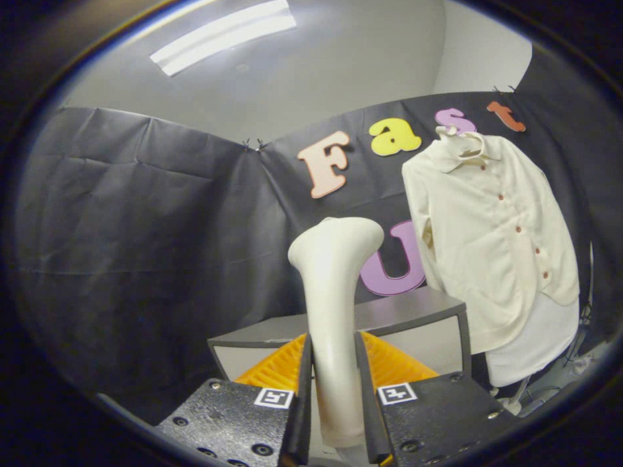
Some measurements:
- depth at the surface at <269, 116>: 171.1 cm.
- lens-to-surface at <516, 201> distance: 34.2 cm.
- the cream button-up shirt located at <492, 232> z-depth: 35.4 cm.
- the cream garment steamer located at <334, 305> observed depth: 14.1 cm.
